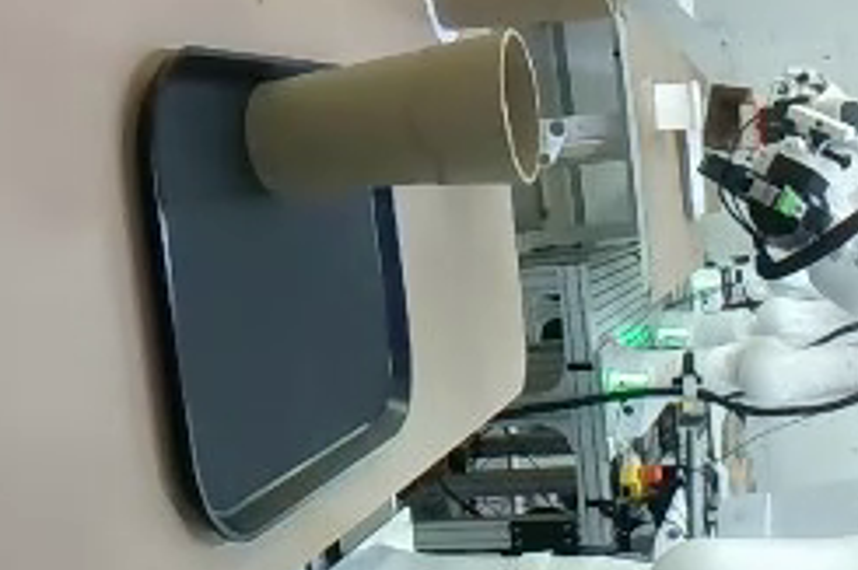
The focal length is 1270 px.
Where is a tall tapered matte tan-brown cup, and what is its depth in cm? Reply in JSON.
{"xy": [450, 110], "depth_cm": 66.6}
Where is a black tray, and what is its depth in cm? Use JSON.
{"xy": [278, 302], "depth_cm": 75.6}
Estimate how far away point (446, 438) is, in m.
1.050
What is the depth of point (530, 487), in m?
2.852
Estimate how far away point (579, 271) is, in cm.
274.8
